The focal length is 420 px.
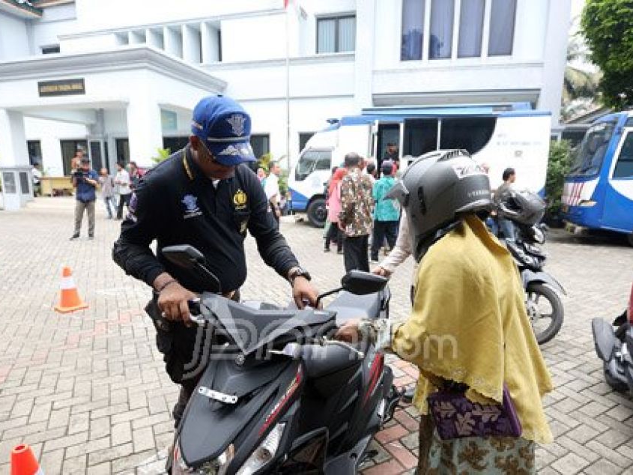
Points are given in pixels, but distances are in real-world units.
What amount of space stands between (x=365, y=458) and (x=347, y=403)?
555mm

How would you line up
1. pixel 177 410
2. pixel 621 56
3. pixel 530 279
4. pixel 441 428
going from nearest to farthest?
pixel 441 428 → pixel 177 410 → pixel 530 279 → pixel 621 56

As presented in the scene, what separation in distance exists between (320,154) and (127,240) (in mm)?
9996

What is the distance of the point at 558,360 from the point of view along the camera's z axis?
388 cm

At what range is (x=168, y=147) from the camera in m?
19.0

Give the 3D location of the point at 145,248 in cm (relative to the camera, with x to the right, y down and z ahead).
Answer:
(-84, 5, 207)

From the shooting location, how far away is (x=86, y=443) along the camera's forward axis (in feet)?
9.06

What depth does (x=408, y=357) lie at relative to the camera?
141 cm

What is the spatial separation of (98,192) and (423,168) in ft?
61.5

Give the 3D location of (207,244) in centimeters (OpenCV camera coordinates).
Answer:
(-54, 4, 211)

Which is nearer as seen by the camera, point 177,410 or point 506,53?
point 177,410

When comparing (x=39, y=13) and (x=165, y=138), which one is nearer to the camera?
(x=165, y=138)

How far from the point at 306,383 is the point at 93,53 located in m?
14.4

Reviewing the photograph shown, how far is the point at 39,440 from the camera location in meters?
2.79

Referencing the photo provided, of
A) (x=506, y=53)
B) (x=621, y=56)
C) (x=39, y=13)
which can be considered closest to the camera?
(x=621, y=56)

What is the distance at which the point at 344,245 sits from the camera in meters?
6.29

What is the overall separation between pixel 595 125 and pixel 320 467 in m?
11.0

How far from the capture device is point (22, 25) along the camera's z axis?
901 inches

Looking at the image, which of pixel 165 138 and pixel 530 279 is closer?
pixel 530 279

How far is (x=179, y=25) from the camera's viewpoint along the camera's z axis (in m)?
19.1

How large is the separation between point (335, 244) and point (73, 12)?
2233cm

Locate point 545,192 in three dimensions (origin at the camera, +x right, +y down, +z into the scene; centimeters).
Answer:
(584, -115, 1055)

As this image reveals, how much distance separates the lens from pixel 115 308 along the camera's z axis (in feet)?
17.4
